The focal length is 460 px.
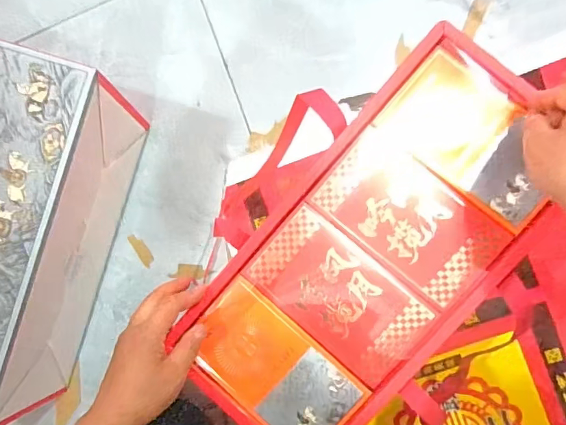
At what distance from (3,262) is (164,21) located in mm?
410

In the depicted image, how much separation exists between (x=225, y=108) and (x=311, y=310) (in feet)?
1.137

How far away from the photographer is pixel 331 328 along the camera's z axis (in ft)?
1.409

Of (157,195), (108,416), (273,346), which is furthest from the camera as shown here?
(157,195)

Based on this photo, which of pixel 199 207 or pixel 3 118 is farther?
pixel 199 207

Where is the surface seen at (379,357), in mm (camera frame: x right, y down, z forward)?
(87, 135, 424)

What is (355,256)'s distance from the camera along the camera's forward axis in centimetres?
44.1

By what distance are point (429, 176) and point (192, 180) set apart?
1.075 ft

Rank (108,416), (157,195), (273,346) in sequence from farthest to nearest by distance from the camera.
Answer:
(157,195)
(273,346)
(108,416)

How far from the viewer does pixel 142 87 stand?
64.8cm

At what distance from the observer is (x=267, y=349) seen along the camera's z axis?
1.394 ft

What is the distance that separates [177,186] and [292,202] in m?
0.256

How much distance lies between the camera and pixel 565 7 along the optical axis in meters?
0.692

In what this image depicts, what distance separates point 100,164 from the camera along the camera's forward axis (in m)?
0.535

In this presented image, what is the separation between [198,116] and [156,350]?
390 mm

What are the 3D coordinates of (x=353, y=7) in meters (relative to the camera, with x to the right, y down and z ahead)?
(0.089, -0.273, 0.686)

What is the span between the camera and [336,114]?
0.462m

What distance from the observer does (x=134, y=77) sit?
647mm

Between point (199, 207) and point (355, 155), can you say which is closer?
point (355, 155)

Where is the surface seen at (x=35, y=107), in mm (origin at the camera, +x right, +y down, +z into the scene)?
(-255, -107, 459)

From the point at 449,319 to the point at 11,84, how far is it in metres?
0.491

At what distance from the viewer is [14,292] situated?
0.432m

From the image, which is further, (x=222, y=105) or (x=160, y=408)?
(x=222, y=105)
